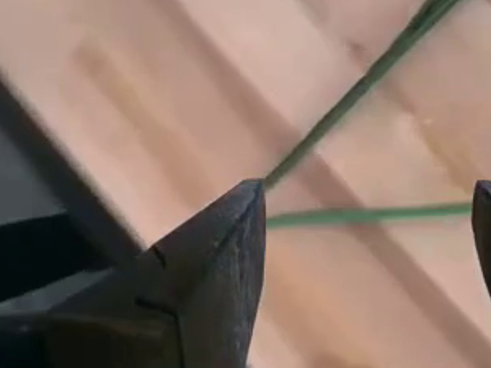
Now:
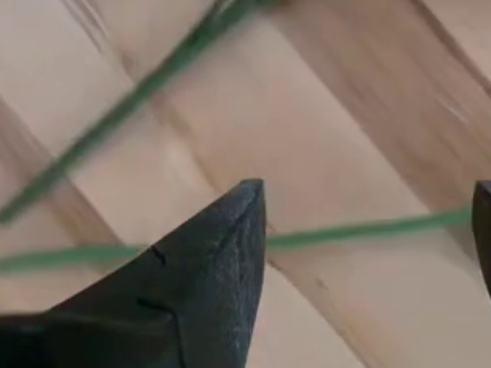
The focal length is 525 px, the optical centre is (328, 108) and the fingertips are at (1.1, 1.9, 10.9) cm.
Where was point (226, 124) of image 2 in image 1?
[449, 101]
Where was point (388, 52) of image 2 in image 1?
out of view
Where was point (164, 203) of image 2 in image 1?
[398, 173]
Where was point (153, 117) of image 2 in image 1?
[381, 98]
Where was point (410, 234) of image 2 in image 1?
out of view
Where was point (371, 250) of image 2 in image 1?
out of view
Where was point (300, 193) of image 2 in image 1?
out of view
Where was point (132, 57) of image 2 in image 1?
[360, 45]
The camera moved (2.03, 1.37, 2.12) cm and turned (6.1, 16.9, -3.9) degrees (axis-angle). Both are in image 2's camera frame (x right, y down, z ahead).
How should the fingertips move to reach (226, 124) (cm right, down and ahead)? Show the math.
Same point in image 1: (449, 101)
Lens distortion: small
Corrected for the turn = (449, 101) rotated by (-6.1, -16.9, 3.9) degrees = (290, 160)
Disparity in x = 290 − 226 = 64 px
Pixels from centre = 290 − 328 = -38 px
Depth = (focal length × move right − pixels from centre × move ahead) / disparity = (525 × 2.03 − (-38) × 2.12) / 64 = (1065.75 − (-80.56)) / 64 = 1146.31 / 64 = 17.9 cm
Right of the camera = (x − centre x) × depth / focal length = (226 − 328) × 17.9 / 525 = -3.5 cm
Down from the camera = (y − centre y) × depth / focal length = (124 − 108) × 17.9 / 525 = 0.5 cm
From the fingertips = (right, down, depth) − fingertips = (-3.5, 0.5, 17.9) − (1.1, 1.9, 10.9) = (-4.6, -1.4, 7.0) cm
Between the fingers? no
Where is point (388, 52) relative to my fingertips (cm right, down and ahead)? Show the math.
Same point in image 1: out of view, so can't triangulate
Estimated depth ≈ 17.9 cm
Right of the camera = (x − centre x) × depth / focal length = (388 − 328) × 17.9 / 525 = 2.0 cm
Down from the camera = (y − centre y) × depth / focal length = (52 − 108) × 17.9 / 525 = -1.9 cm
From the fingertips = (right, down, depth) − fingertips = (2.0, -1.9, 17.9) − (1.1, 1.9, 10.9) = (0.9, -3.8, 7.0) cm
Between the fingers? no
